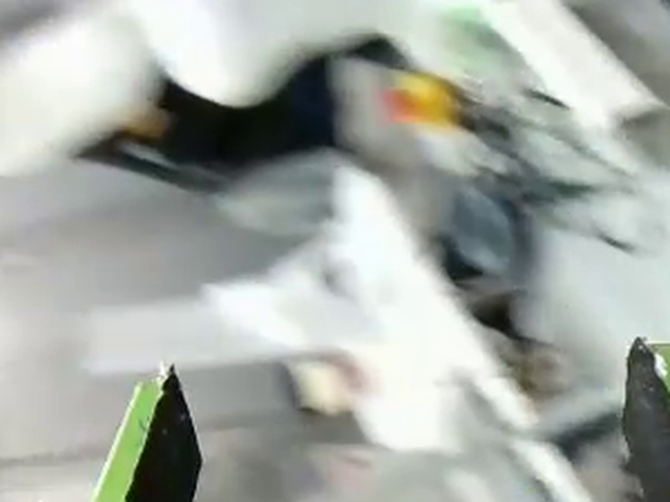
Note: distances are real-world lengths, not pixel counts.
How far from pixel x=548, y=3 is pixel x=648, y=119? 12.4 centimetres
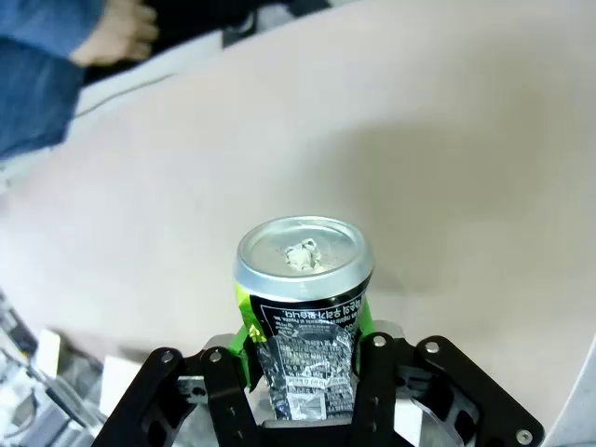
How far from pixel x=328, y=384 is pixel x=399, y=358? 3.7 centimetres
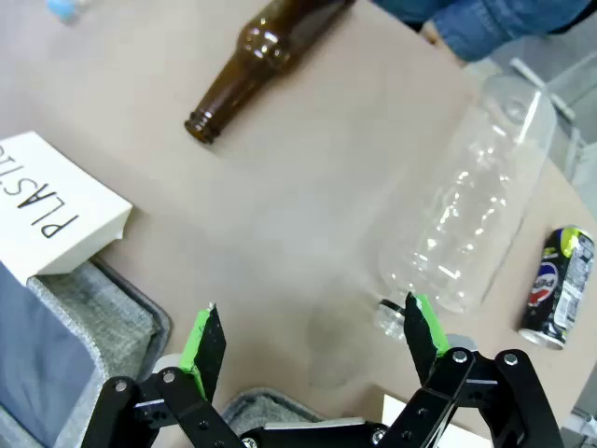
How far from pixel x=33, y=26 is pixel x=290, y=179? 26.2 centimetres
